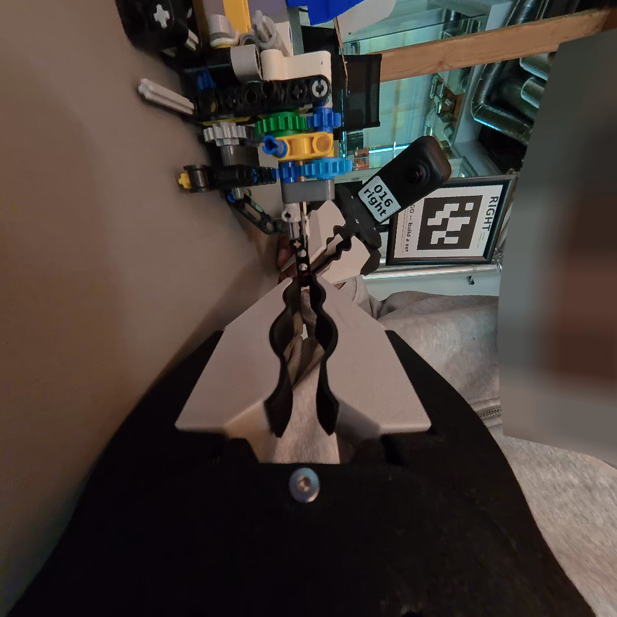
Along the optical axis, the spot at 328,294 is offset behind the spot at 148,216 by 37 millimeters.
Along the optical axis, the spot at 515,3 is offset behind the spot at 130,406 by 2680 millimeters.
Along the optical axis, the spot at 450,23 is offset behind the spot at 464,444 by 3819 millimeters.
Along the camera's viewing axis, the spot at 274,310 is 105 millimeters out.
